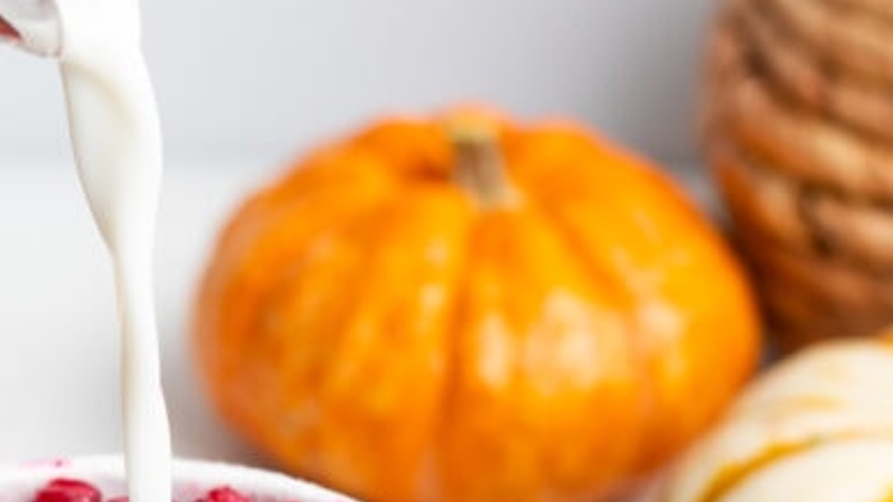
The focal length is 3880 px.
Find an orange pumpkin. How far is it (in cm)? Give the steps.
Location: (472, 318)
Edges: (199, 314), (758, 328)
Size in the image = sqrt((758 - 199)^2 + (328 - 314)^2) = 559 px
Physical size ≈ 9.4 cm
Distance from the camera = focal length * physical size / size in the image = 3880 * 9.4 / 559 = 65.2 cm
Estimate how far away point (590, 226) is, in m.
0.660
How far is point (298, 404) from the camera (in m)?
0.651
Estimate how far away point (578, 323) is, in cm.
64.3
